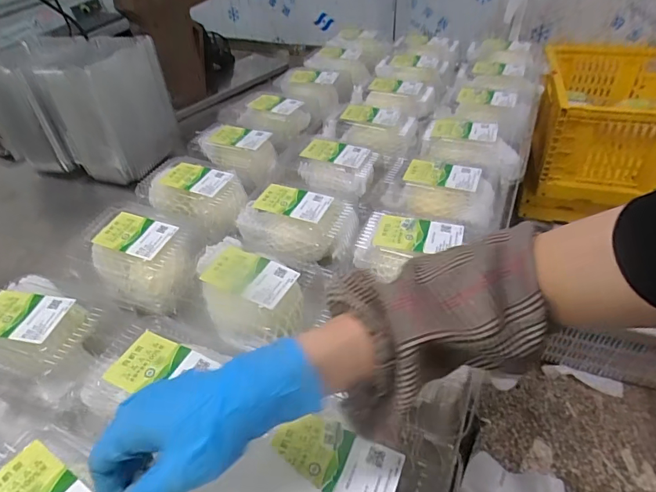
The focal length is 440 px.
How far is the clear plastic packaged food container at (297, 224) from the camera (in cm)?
62.7
